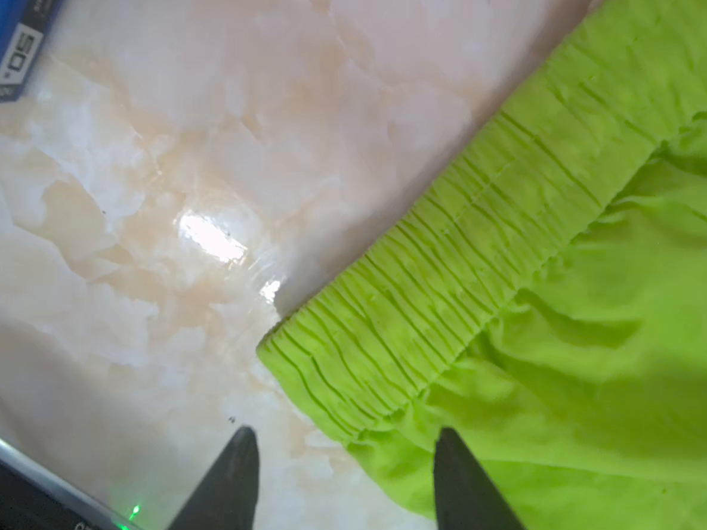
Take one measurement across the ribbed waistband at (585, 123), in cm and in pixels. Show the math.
True size ≈ 4.6 cm
Edge pixels: (533, 74), (636, 171)
Apparent size = sqrt((636 - 533)^2 + (171 - 74)^2) = 141 px
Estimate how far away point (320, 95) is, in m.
0.140
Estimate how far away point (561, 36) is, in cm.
13.5
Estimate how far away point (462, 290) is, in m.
0.140
